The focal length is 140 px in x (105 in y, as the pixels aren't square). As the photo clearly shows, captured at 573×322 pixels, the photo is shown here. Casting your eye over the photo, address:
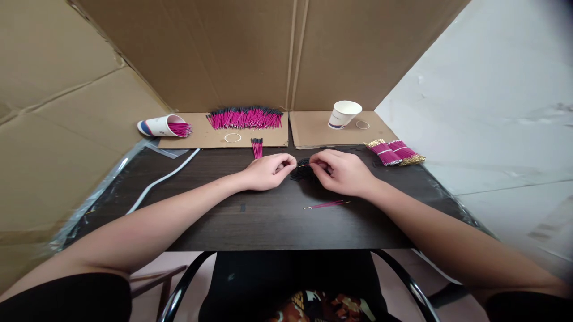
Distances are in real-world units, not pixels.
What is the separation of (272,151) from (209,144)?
7.05 inches

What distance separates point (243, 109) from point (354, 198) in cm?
45.5

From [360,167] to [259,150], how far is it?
0.825 feet

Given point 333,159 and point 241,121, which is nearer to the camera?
point 333,159

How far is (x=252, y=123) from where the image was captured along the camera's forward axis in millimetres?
431

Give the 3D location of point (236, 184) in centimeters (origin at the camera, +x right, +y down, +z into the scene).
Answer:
(-8.5, 5.7, 27.0)

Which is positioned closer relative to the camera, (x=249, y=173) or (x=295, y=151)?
(x=249, y=173)

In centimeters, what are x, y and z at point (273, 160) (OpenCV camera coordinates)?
(-1.7, -0.3, 29.3)

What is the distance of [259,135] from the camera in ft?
1.38

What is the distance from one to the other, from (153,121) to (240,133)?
0.21m

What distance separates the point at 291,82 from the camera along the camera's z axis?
1.291ft

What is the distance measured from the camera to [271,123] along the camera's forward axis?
44.3 cm

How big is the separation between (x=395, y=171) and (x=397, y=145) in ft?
0.32

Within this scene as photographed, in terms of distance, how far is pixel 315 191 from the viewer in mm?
327

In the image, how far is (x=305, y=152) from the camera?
403mm

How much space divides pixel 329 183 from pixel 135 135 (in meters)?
0.51

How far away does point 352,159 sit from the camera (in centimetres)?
25.1

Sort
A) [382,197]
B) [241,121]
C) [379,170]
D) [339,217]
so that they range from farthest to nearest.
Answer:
[241,121]
[379,170]
[339,217]
[382,197]

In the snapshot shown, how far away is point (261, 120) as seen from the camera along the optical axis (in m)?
0.44

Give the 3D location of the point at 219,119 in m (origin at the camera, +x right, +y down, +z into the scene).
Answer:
(-0.189, -0.172, 0.438)

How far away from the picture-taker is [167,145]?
396 millimetres

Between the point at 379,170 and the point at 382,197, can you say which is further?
the point at 379,170

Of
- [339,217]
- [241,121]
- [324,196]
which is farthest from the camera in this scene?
[241,121]
